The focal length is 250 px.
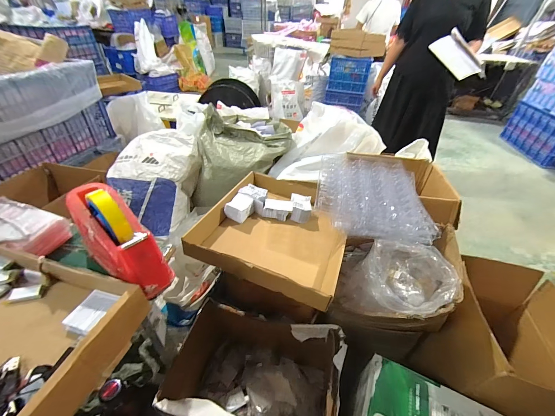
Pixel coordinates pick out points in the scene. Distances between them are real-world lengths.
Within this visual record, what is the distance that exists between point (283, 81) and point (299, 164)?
1.55 m

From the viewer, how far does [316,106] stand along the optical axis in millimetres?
1208

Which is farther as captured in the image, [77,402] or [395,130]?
[395,130]

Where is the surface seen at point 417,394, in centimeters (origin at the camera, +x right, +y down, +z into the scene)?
(35.3, 46.9, 61.9)

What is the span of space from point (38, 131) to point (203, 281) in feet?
3.64

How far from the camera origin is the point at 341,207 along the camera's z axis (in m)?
0.65

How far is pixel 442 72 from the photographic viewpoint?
161.6 centimetres

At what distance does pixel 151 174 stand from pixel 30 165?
57.6cm

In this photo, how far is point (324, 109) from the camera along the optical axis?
3.902 feet

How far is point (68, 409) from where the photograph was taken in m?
0.26

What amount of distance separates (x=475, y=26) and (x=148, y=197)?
1988mm

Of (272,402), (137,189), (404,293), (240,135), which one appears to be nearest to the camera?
(404,293)

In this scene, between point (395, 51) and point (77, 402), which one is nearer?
point (77, 402)

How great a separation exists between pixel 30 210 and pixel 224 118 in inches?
46.04

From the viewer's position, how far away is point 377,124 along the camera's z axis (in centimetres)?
199.5

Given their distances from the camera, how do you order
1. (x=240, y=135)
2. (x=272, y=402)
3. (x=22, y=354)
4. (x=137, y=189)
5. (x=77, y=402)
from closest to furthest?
(x=77, y=402), (x=22, y=354), (x=272, y=402), (x=137, y=189), (x=240, y=135)

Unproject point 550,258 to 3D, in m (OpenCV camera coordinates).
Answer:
(1.697, 0.314, 1.532)

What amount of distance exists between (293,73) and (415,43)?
4.311 feet

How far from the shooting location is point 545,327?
2.485 feet

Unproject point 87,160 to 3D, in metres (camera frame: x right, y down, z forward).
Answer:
(-1.094, -0.273, 1.415)

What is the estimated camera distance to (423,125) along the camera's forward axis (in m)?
1.79

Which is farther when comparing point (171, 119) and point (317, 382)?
point (171, 119)

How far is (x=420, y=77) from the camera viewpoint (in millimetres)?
1668
